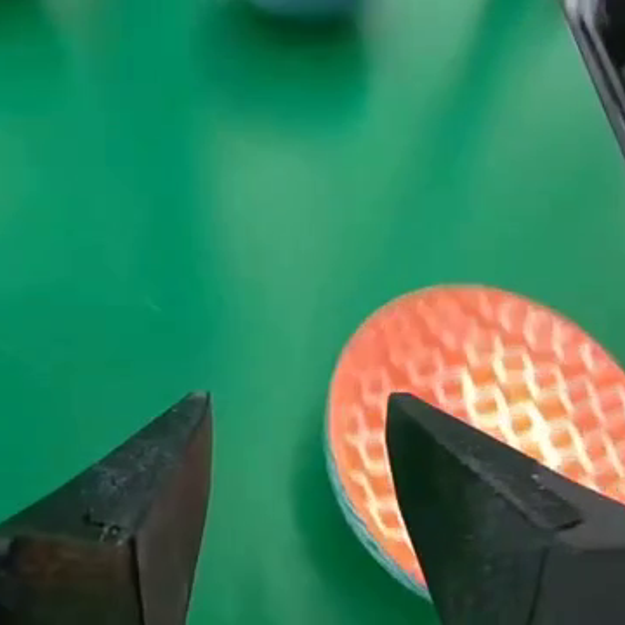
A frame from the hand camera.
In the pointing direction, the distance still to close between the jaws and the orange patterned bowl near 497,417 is 11cm.
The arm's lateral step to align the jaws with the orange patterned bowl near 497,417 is 9cm right.
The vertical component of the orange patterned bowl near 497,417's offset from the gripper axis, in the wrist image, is 6cm down.
